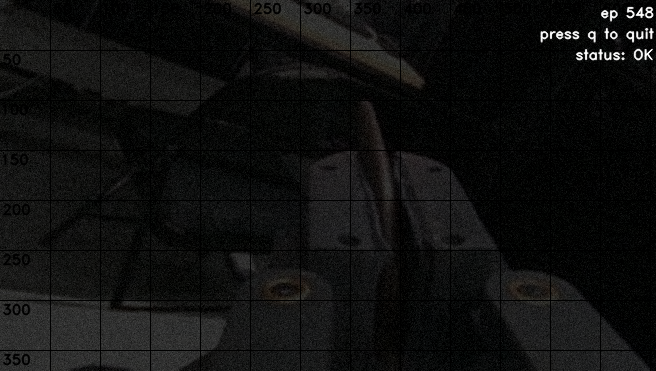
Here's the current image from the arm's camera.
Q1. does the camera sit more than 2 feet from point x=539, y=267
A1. yes

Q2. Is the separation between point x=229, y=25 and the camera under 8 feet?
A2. yes

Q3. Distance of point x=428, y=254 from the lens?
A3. approx. 0.3 feet

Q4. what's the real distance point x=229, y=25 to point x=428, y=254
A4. approx. 3.2 feet

